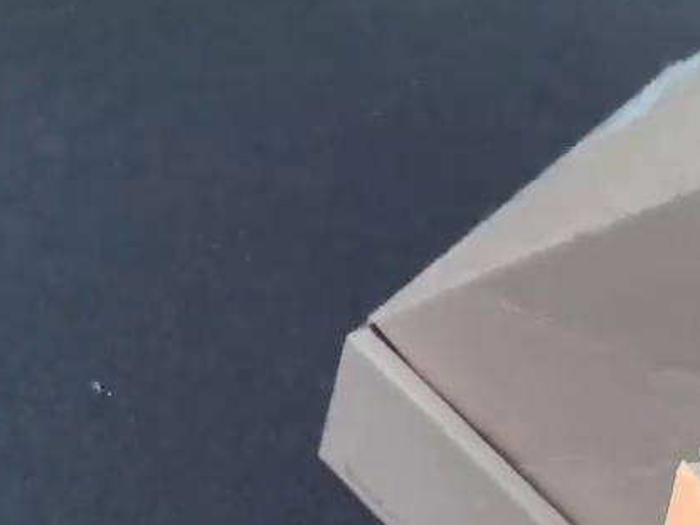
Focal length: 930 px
Query: What's nearer the camera in this picture, the spot at pixel column 423, row 403 or the spot at pixel column 650, row 47?
Result: the spot at pixel column 423, row 403
Query: What's nearer the camera in this picture, the spot at pixel column 221, row 217 or the spot at pixel column 613, row 37?
Result: the spot at pixel column 221, row 217
Query: what is distance of the spot at pixel column 155, row 502 to the camera
Answer in inches. A rough figure will do. Write numbers in words.
Result: twelve inches
Query: how far is it the spot at pixel column 423, row 403 to the spot at pixel column 613, row 37
Answer in inches. A rough figure will do. Write numbers in words.
Result: twelve inches
